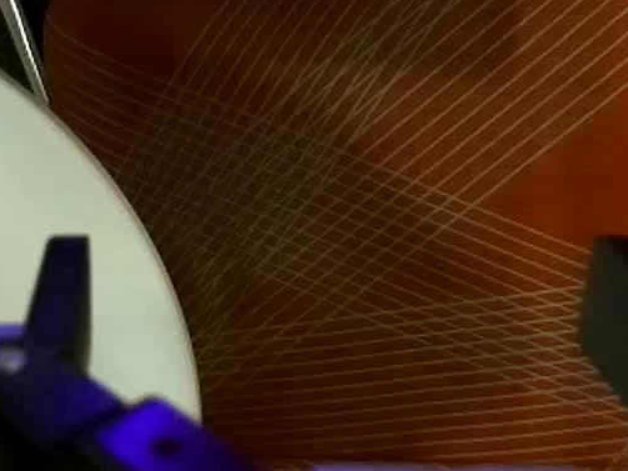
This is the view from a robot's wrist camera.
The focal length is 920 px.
what depth is the red sofa near (553,128) at About 33.7 in.
What distance is there between the red sofa near (553,128) and point (470,311)? About 7.5 in.
Find the depth of point (11,39). About 55.6 in.
delta depth point (476,307) vs point (94,415)? About 32.2 in.
